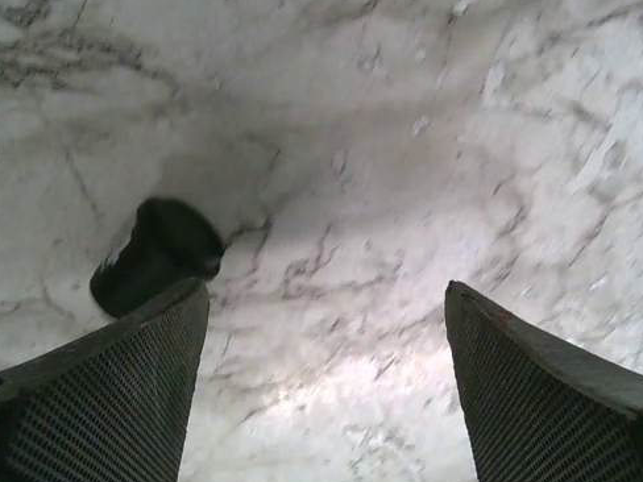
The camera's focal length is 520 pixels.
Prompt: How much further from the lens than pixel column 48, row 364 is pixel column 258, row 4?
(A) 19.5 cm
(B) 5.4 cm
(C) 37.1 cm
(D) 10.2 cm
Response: D

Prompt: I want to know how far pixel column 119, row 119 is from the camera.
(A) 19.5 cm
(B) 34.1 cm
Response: A

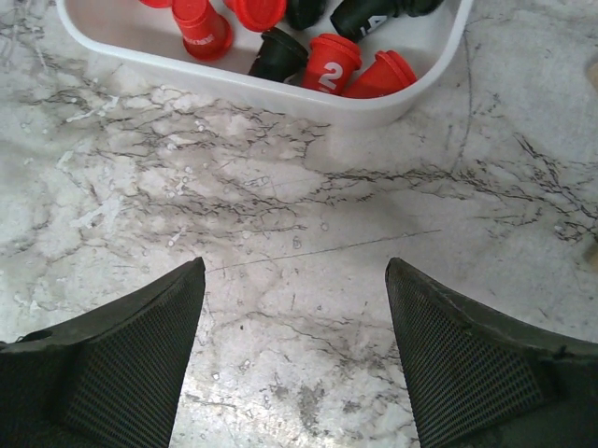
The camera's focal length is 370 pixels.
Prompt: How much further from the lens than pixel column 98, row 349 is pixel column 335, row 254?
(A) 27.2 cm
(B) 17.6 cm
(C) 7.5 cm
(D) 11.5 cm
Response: B

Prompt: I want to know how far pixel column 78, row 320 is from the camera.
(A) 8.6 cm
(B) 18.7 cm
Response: A

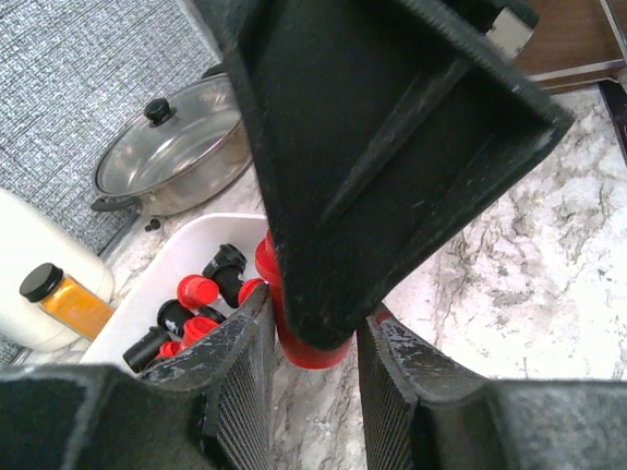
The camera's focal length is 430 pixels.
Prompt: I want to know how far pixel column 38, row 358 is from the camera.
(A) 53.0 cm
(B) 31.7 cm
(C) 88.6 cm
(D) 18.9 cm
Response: A

